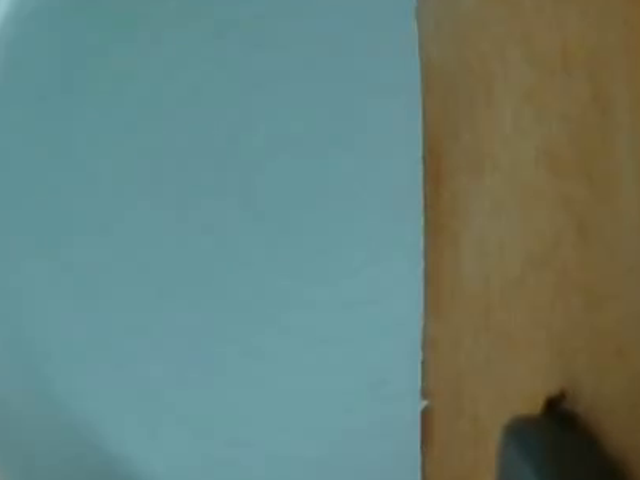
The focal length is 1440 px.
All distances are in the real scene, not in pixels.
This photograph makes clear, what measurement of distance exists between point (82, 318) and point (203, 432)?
0.037 m

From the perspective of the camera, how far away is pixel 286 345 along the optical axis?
309mm

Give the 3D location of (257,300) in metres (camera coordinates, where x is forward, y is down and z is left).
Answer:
(0.309, 0.013, 0.013)

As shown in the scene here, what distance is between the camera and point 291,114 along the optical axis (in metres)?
0.306

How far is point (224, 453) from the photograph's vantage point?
31.5cm

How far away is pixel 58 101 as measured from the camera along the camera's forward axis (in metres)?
0.315

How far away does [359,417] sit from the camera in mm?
308

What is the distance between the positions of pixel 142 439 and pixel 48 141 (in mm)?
69

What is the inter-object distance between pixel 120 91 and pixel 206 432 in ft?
0.251

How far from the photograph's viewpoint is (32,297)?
0.322 m

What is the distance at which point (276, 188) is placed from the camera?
12.10 inches

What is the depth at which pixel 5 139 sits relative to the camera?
32.1 centimetres

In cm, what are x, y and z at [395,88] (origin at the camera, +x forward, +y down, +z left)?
(30.3, -3.1, -1.5)

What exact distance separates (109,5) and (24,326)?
75 mm

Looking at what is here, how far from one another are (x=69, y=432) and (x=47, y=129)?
0.068m

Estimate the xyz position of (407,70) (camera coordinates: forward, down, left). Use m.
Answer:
(0.303, -0.035, -0.018)

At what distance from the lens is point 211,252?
310mm
